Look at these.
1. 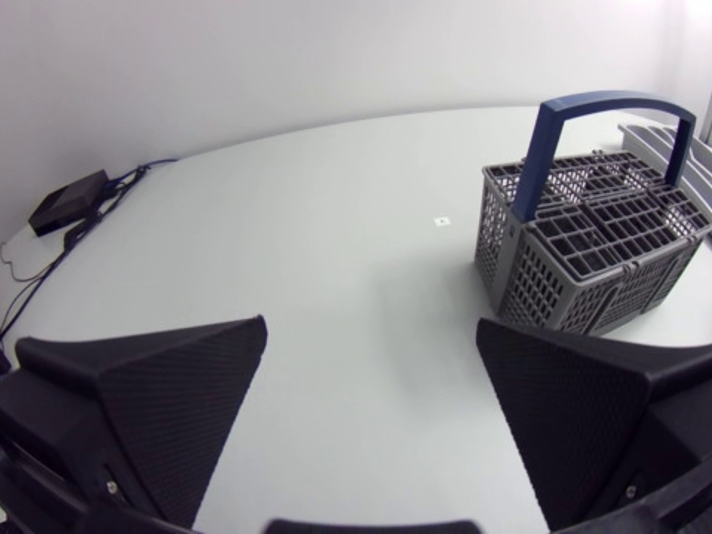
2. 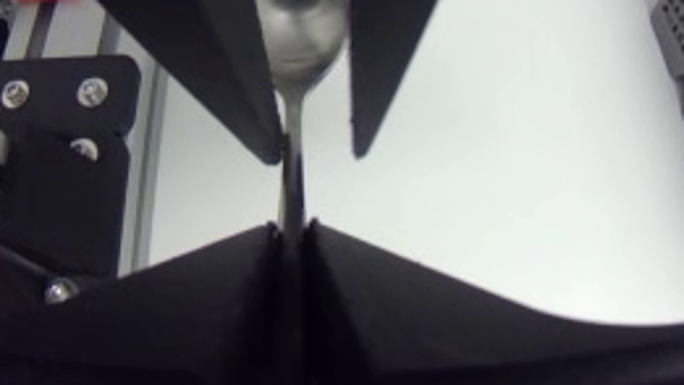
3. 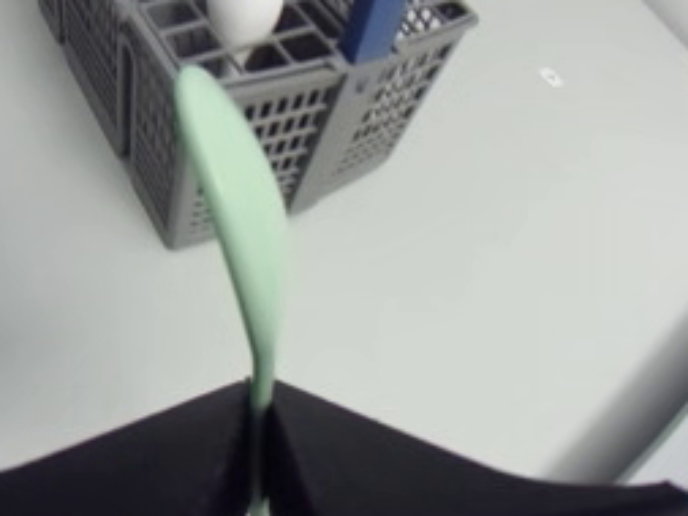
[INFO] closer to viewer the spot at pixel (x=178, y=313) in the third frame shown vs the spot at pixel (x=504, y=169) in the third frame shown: The spot at pixel (x=178, y=313) in the third frame shown.
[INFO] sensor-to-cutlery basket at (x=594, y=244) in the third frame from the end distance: 8.0 in.
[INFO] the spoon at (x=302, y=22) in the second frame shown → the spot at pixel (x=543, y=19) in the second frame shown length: 8.5 in.
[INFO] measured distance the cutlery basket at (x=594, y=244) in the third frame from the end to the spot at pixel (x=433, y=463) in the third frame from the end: 8.1 in.
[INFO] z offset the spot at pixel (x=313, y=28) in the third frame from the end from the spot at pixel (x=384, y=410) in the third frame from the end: 10.4 in.
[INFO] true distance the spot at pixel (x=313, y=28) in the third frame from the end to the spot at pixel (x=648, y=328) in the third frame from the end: 28.2 in.
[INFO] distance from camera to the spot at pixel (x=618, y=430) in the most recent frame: 12.9 in.
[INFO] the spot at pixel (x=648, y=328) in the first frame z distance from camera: 10.1 in.
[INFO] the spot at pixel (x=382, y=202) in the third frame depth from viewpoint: 13.8 in.
